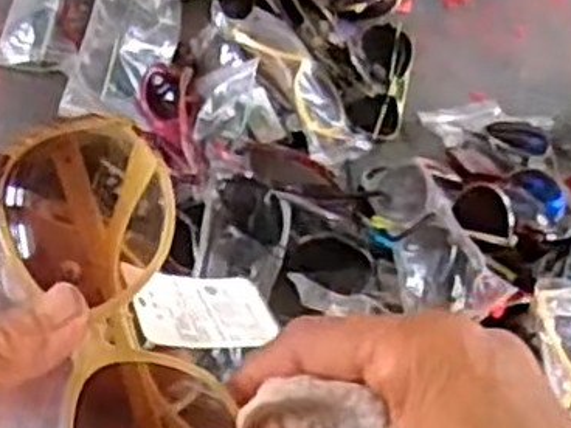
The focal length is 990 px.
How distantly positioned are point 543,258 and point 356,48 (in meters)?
0.28

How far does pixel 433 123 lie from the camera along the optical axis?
94.7 cm

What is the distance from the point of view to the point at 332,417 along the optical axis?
11.13 inches

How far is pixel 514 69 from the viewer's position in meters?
1.01

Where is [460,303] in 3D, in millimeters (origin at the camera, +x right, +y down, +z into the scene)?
(128, 66, 768)

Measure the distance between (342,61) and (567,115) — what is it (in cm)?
21.4

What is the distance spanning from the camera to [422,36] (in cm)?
99.9

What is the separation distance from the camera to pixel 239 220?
31.75 inches

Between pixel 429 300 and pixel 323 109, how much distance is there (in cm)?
21.8

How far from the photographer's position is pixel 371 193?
33.62 inches

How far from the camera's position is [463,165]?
0.88 m

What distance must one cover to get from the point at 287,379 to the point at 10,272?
0.284ft

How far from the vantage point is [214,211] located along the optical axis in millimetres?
815

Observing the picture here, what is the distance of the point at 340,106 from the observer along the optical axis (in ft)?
3.02

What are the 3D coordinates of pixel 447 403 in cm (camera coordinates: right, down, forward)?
(3.8, 4.6, 24.9)

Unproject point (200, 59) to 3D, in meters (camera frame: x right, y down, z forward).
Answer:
(-0.081, -0.147, 0.936)
